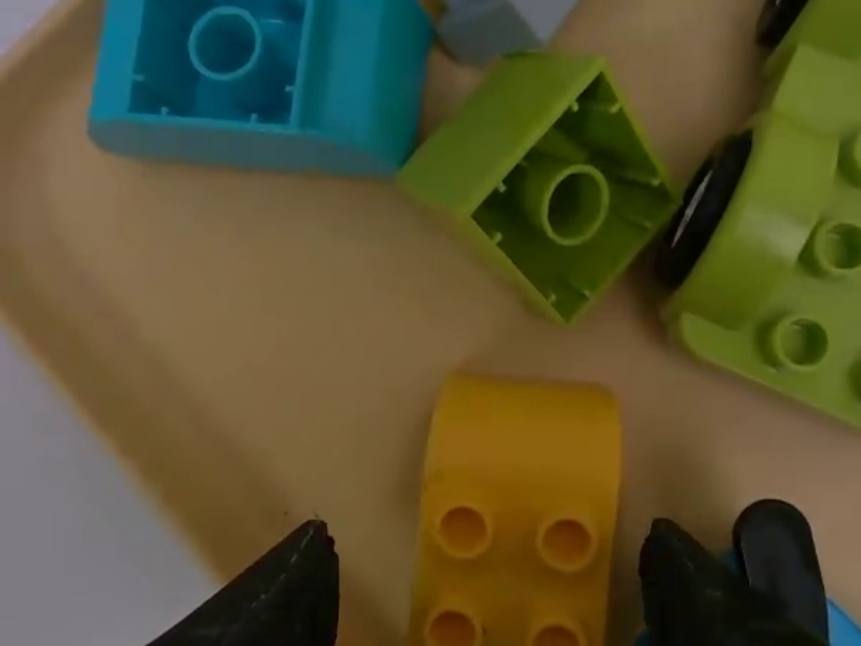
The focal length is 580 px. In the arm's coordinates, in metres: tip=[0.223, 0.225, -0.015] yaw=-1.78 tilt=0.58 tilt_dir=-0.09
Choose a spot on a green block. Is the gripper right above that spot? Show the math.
Green block: at (550, 187)
Going straight down, the gripper lands at: (484, 554)
Offset right in the image ≈ 0.012 m
Offset up in the image ≈ 0.059 m
Image right, in the arm's axes = (cos(yaw), sin(yaw)) = (cos(-1.78), sin(-1.78)) = (-0.208, -0.978)
Image up, in the arm's axes = (-sin(yaw), cos(yaw)) = (0.978, -0.208)
Move = offset right × image right + offset up × image up = 0.012 × (-0.208, -0.978) + 0.059 × (0.978, -0.208) = (0.055, -0.024) m
Target = tip + move = (0.223, 0.225) + (0.055, -0.024) = (0.278, 0.201) m
Length of the move = √(0.055² + (-0.024)²) = 0.060 m
Lined up (within 0.02 m)? 0.060 ≥ 0.02, so no
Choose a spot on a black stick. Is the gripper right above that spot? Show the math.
Black stick: at (781, 563)
Going straight down, the gripper lands at: (484, 554)
Offset right in the image ≈ 0.046 m
Offset up in the image ≈ 0.001 m
Image right, in the arm's axes = (cos(yaw), sin(yaw)) = (cos(-1.78), sin(-1.78)) = (-0.208, -0.978)
Image up, in the arm's axes = (-sin(yaw), cos(yaw)) = (0.978, -0.208)
Move = offset right × image right + offset up × image up = 0.046 × (-0.208, -0.978) + 0.001 × (0.978, -0.208) = (-0.009, -0.045) m
Target = tip + move = (0.223, 0.225) + (-0.009, -0.045) = (0.214, 0.180) m
Length of the move = √((-0.009)² + (-0.045)²) = 0.046 m
Lined up (within 0.02 m)? 0.046 ≥ 0.02, so no
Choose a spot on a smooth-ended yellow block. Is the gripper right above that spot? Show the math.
Smooth-ended yellow block: at (521, 464)
Going straight down, the gripper lands at: (484, 554)
Offset right in the image ≈ 0.007 m
Offset up in the image ≈ 0.015 m
Image right, in the arm's axes = (cos(yaw), sin(yaw)) = (cos(-1.78), sin(-1.78)) = (-0.208, -0.978)
Image up, in the arm's axes = (-sin(yaw), cos(yaw)) = (0.978, -0.208)
Move = offset right × image right + offset up × image up = 0.007 × (-0.208, -0.978) + 0.015 × (0.978, -0.208) = (0.013, -0.010) m
Target = tip + move = (0.223, 0.225) + (0.013, -0.010) = (0.236, 0.215) m
Length of the move = √(0.013² + (-0.010)²) = 0.016 m
Lined up (within 0.02 m)? 0.016 < 0.02, so yes
